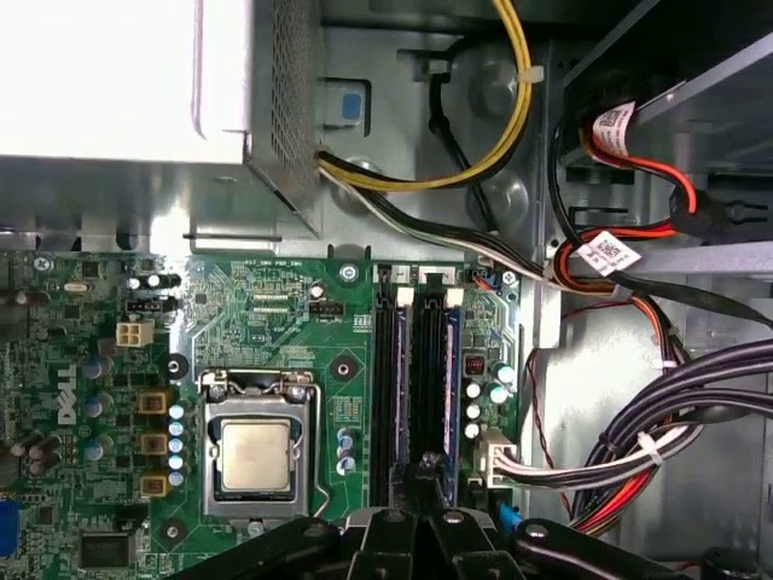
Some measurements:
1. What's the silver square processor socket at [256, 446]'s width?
3.0 centimetres
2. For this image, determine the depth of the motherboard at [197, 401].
21.2 centimetres
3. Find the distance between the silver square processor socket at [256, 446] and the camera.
21.0 centimetres
